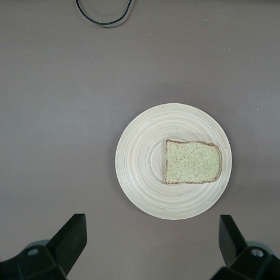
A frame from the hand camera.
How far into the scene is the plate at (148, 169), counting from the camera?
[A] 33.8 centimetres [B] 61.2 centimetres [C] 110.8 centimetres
[B] 61.2 centimetres
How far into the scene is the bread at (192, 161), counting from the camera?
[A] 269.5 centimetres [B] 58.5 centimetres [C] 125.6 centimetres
[B] 58.5 centimetres
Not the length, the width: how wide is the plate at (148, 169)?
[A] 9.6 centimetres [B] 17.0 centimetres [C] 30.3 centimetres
[C] 30.3 centimetres
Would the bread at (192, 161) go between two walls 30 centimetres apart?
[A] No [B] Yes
[B] Yes
